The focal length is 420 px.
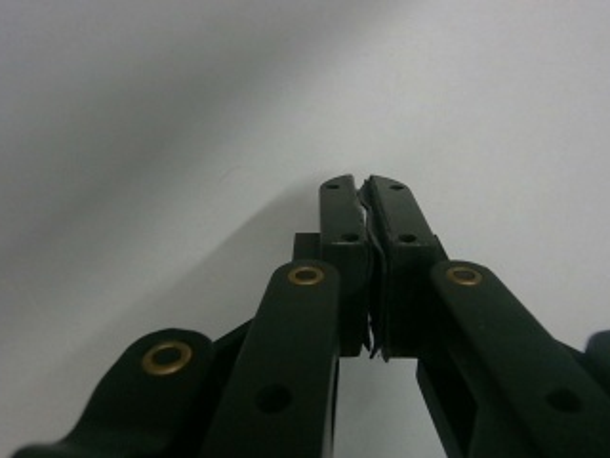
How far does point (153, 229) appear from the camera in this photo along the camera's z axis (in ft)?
0.348

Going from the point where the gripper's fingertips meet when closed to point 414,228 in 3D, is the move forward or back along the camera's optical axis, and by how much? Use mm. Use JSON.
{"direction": "back", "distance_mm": 22}

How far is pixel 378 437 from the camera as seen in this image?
10.7 cm

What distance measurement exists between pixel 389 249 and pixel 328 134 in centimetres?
5.2

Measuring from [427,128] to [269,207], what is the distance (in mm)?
56

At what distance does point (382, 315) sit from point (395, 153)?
57 mm

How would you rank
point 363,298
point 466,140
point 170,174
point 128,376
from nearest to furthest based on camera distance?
point 128,376
point 363,298
point 170,174
point 466,140

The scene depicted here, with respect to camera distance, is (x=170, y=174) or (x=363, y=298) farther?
(x=170, y=174)

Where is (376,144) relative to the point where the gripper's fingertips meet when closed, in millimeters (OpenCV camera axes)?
(9, -21, 16)

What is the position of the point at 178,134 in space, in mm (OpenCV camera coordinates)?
(-33, -25, 112)

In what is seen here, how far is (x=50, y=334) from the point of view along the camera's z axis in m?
0.097

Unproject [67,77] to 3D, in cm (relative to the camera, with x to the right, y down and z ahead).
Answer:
(-6.0, -3.9, 10.9)

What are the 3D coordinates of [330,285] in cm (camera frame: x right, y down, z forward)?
(0.5, 1.0, 7.4)

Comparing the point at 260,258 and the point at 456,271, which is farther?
the point at 260,258

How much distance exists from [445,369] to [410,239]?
0.084ft

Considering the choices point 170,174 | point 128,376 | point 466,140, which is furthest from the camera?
point 466,140

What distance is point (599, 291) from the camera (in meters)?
0.128

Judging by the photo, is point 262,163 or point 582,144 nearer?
point 262,163

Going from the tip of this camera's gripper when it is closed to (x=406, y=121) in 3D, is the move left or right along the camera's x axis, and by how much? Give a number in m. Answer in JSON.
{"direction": "right", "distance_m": 0.020}

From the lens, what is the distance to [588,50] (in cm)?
14.9

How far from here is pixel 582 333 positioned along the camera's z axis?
0.407ft

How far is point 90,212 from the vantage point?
0.104 metres

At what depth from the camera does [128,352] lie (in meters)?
0.064

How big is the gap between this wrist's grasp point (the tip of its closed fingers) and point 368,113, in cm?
3.6

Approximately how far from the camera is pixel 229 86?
0.386 ft

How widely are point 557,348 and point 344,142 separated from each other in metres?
0.082

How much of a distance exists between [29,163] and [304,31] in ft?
0.270
